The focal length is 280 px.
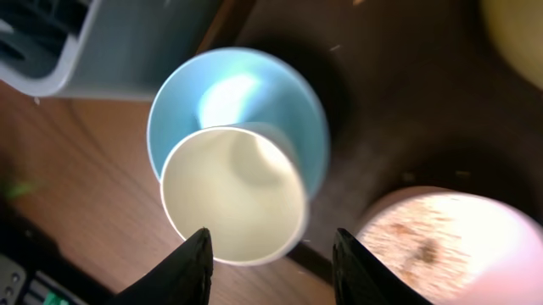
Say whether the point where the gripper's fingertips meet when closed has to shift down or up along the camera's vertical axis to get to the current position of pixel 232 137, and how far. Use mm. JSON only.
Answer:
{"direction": "up", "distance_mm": 45}

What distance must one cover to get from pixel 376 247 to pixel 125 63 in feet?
0.676

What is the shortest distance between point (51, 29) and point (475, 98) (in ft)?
1.026

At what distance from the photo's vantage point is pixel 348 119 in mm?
206

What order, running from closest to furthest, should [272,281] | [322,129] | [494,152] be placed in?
1. [322,129]
2. [494,152]
3. [272,281]

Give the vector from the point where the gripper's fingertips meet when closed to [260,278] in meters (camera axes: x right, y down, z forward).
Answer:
(-0.008, 0.082, 0.157)

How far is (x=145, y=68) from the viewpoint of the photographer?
0.177 m

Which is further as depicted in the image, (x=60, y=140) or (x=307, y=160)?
(x=60, y=140)

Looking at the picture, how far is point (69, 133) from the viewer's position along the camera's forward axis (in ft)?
0.827

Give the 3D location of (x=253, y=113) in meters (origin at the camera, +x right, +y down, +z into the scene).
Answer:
(-0.012, -0.029, 0.215)

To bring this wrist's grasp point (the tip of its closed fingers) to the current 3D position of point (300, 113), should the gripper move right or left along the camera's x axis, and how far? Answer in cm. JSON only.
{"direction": "right", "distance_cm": 2.2}

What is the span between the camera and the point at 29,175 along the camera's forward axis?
27.0 centimetres

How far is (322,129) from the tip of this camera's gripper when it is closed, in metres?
0.097

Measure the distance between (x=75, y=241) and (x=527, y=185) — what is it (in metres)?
0.398

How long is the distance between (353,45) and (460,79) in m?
0.077

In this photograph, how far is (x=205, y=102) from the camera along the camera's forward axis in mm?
216

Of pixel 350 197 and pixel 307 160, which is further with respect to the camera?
pixel 350 197

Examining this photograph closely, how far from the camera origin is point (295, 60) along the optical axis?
203 millimetres

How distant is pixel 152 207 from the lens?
254 mm

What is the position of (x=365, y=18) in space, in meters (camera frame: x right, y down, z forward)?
(0.067, -0.092, 0.190)

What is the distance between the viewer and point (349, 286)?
78mm

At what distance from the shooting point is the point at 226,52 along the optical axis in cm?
17.1

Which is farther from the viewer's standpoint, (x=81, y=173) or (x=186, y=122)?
(x=81, y=173)

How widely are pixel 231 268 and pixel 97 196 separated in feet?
0.477

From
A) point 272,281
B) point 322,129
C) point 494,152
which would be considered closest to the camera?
point 322,129

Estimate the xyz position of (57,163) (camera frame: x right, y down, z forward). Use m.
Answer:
(-0.203, 0.012, 0.262)
